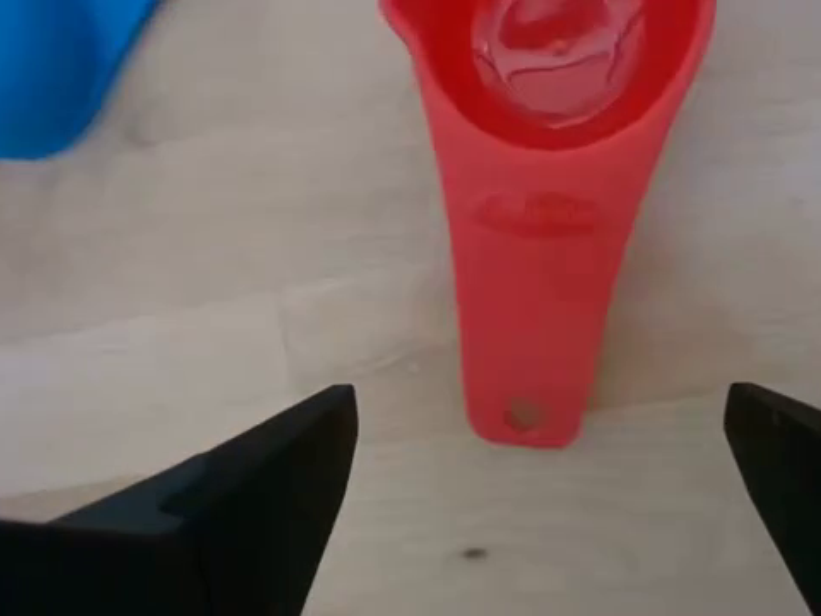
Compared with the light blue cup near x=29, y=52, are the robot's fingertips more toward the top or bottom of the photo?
bottom
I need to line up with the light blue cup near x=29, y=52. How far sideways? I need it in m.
left: 0.130
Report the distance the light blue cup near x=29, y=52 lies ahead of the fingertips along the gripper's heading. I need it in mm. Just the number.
62
